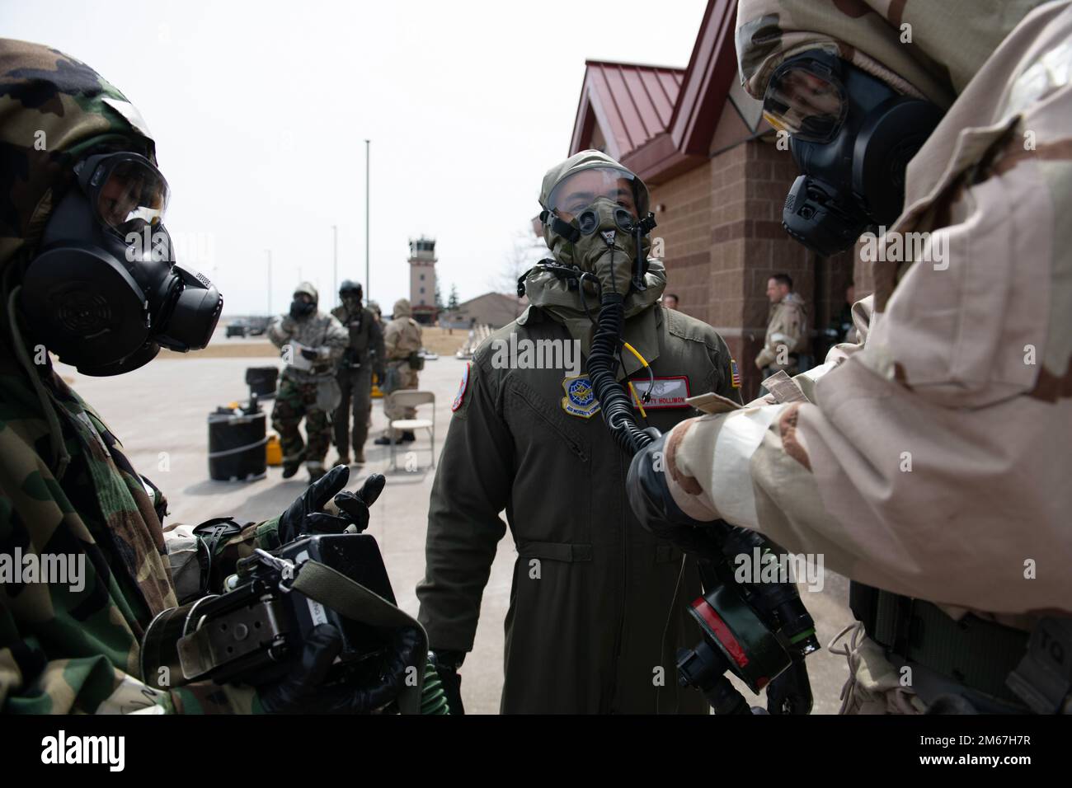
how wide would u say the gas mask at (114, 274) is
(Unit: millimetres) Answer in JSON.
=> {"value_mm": 209}
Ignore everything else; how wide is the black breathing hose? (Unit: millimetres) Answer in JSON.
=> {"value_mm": 43}
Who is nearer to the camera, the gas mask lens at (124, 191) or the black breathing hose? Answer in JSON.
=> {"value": "gas mask lens"}
